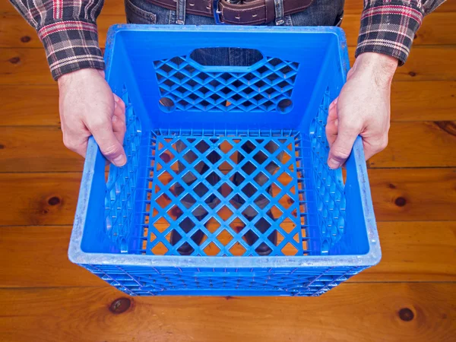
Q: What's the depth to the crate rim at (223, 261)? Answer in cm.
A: Depth: 58.6 cm.
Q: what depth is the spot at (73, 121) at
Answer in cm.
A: Its depth is about 63.0 cm.
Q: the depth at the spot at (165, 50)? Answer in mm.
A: Close to 765 mm.
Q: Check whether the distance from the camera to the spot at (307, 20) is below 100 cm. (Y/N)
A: Y
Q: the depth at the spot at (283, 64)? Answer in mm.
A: Its depth is about 782 mm.
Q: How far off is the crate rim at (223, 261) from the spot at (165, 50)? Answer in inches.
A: Approximately 12.4 in.
